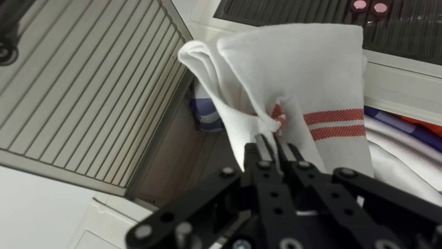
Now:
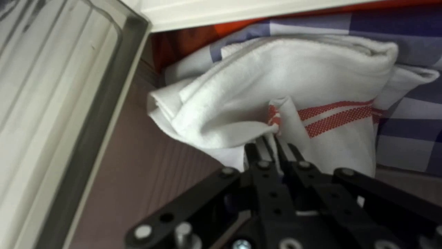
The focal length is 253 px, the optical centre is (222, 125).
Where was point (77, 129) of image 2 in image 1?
[172, 97]
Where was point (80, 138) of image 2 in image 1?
[172, 101]
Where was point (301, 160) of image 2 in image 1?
on the gripper
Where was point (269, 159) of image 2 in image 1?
on the gripper
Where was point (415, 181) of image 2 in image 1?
hidden
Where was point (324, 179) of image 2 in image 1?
on the gripper
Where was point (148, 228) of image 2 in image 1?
on the gripper
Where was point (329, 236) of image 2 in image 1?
on the gripper
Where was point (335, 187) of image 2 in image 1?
on the gripper
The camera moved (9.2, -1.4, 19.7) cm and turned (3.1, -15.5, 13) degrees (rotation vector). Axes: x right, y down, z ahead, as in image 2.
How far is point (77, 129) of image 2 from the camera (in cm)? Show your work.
Same point in image 1: (172, 97)
Lens distortion: small
Without the rotation = (172, 97) rotated by (-3.1, 15.5, -13) degrees = (237, 115)
Disparity in x = 237 − 77 = 160 px
Pixels from centre = 237 − 222 = 15 px
Depth = (focal length × move right − pixels from centre × move ahead) / disparity = (253 × 9.2 − 15 × 19.7) / 160 = (2327.6 − 295.5) / 160 = 2032.1 / 160 = 12.7 cm
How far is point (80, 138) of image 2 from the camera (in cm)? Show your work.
Same point in image 1: (172, 101)
Lens distortion: small
Without the rotation = (172, 101) rotated by (-3.1, 15.5, -13) degrees = (238, 119)
Disparity in x = 238 − 80 = 158 px
Pixels from centre = 238 − 222 = 16 px
Depth = (focal length × move right − pixels from centre × move ahead) / disparity = (253 × 9.2 − 16 × 19.7) / 158 = (2327.6 − 315.2) / 158 = 2012.4 / 158 = 12.7 cm
